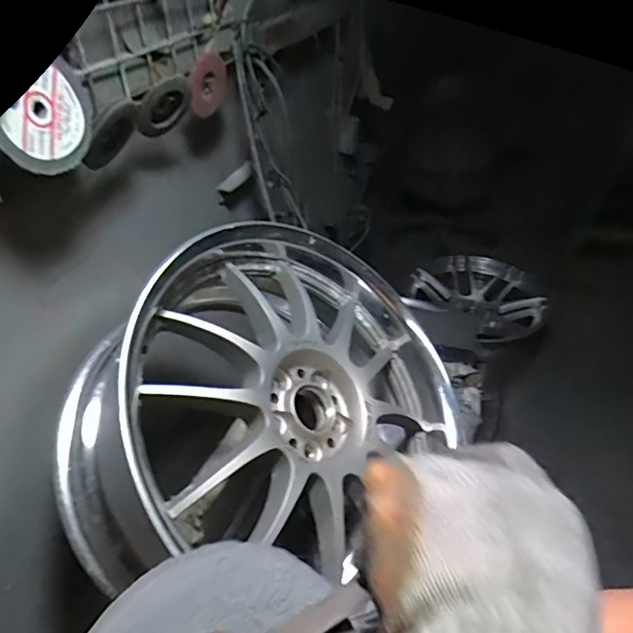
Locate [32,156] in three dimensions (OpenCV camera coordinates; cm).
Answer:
(-28.5, -16.0, 50.1)

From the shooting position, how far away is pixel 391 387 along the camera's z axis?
768 millimetres

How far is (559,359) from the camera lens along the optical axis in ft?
4.933

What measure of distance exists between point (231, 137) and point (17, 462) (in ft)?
2.057

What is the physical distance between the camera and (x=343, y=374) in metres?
0.657

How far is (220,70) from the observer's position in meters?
0.761

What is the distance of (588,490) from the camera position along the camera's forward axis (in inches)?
60.76

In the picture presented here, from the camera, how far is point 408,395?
30.03 inches

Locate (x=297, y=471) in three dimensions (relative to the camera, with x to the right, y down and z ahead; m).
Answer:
(-0.021, 0.165, 0.533)

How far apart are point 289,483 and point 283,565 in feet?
0.855

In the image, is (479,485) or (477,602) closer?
(477,602)

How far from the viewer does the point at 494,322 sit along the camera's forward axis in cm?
160.9

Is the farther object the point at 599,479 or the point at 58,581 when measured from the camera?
the point at 599,479

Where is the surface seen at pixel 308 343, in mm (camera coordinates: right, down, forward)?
(-11, 34, 636)

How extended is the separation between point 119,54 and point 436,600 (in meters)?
0.671

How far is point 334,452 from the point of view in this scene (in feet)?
2.028

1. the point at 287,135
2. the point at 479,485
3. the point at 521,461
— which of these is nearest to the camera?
the point at 479,485

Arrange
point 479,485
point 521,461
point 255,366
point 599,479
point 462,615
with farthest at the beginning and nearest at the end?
point 599,479, point 255,366, point 521,461, point 479,485, point 462,615

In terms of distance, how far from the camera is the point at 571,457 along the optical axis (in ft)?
5.107

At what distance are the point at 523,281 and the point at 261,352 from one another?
1.250m

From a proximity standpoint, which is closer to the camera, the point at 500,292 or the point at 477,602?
the point at 477,602

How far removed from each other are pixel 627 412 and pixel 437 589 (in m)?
1.561

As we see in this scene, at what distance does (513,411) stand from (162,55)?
4.553 feet
